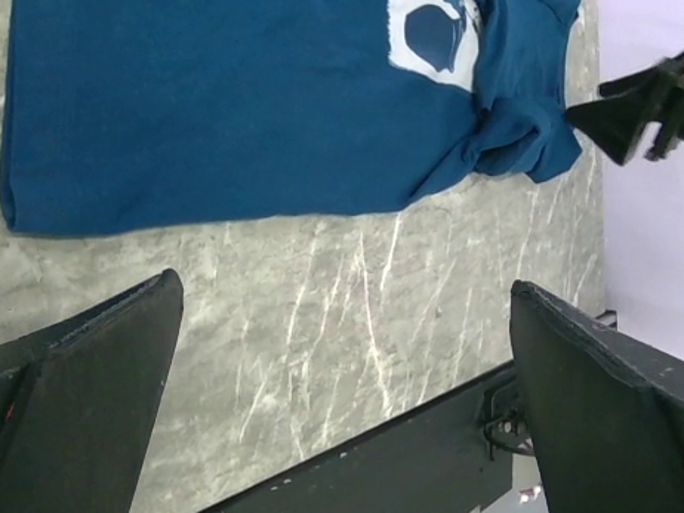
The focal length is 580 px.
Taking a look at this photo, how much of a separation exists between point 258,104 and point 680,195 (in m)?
0.651

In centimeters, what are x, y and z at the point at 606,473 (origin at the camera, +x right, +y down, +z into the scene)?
(4.1, 3.4, 9.0)

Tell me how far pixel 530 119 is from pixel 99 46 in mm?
406

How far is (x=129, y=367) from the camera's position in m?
0.121

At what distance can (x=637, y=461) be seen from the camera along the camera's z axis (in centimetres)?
7.9

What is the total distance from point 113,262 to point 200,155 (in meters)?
0.074

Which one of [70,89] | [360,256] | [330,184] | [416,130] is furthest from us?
[416,130]

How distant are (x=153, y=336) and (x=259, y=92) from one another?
0.797 feet

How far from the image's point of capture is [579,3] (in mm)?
673

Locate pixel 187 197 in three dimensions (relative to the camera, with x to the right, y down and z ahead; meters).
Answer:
(-0.084, -0.032, 0.316)

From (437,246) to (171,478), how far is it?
0.922 feet

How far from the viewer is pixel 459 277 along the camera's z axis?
530 mm

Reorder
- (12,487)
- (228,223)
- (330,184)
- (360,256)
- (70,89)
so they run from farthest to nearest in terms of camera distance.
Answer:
(360,256) > (330,184) > (228,223) > (70,89) > (12,487)

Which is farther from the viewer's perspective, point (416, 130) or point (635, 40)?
point (635, 40)

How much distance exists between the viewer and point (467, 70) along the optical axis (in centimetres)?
51.7

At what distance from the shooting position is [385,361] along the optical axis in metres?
0.456

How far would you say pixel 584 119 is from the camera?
52.2 centimetres

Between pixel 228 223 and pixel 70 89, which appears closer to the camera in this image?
pixel 70 89

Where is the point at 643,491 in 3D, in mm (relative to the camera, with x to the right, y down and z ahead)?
(41, 32, 78)

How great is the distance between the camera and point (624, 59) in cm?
78.5

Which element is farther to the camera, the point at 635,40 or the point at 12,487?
the point at 635,40

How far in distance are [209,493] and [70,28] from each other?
259mm

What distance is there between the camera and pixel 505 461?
0.597m
